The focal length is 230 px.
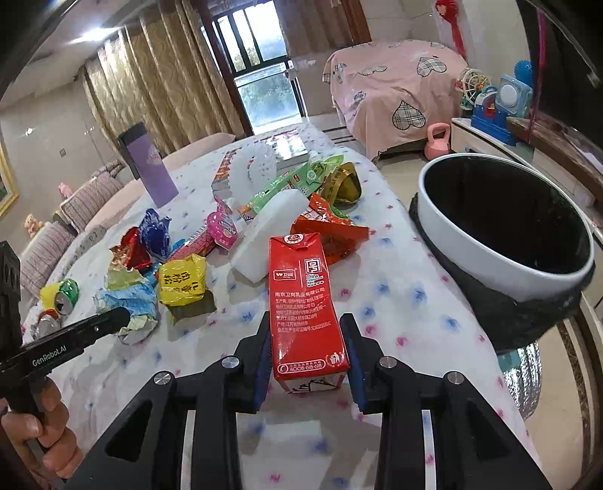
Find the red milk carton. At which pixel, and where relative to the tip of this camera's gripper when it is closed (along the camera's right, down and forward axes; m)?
(303, 302), offset (-0.002, -0.017, -0.024)

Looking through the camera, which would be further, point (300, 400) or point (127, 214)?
point (127, 214)

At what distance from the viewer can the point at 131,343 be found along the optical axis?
176 mm

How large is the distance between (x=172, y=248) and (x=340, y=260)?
0.743ft

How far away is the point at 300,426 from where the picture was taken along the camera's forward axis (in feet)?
0.354

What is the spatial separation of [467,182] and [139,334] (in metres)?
0.401

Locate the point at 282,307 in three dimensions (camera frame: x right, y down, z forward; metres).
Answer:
(-0.011, 0.022, 0.105)

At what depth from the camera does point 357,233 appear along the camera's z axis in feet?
0.534

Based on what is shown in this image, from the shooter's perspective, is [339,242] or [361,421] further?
[339,242]

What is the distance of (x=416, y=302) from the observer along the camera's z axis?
5.71 inches

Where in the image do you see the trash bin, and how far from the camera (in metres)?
(471,249), 0.124 metres

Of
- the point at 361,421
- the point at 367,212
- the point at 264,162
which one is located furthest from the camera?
the point at 264,162

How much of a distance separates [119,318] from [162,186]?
0.359m

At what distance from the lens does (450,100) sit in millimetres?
906

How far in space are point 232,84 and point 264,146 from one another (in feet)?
7.331

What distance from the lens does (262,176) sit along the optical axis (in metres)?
0.261

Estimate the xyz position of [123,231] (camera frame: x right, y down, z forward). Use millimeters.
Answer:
(-420, -63, 408)

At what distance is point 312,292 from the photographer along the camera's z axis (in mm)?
110

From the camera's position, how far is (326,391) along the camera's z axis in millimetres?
120
